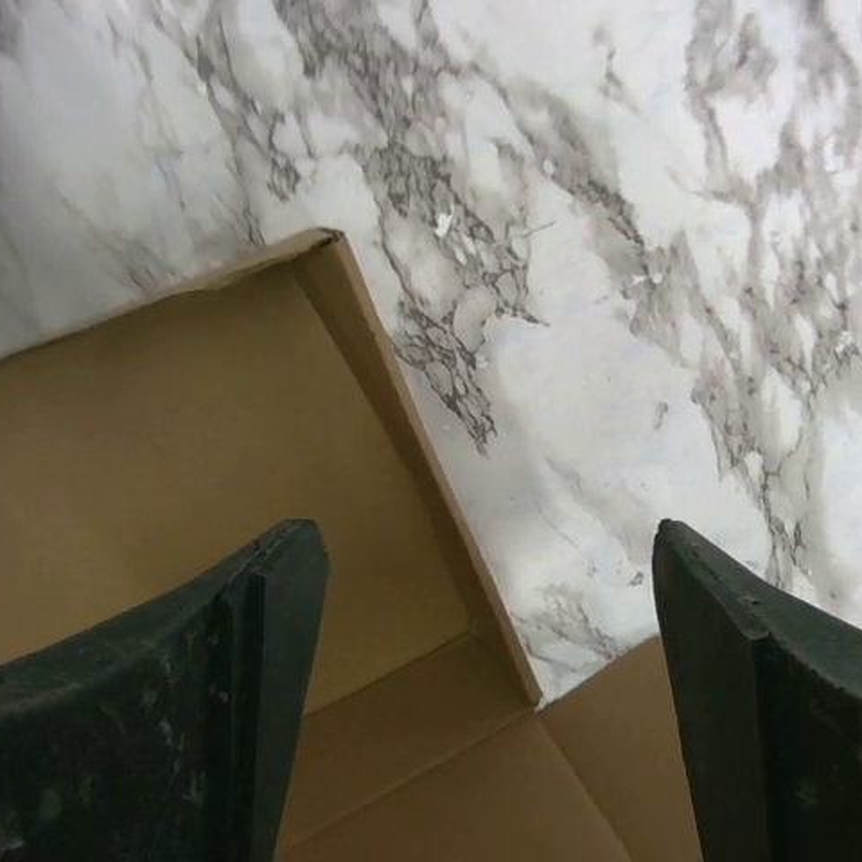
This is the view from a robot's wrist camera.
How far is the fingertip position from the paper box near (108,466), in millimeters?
approx. 184 millimeters
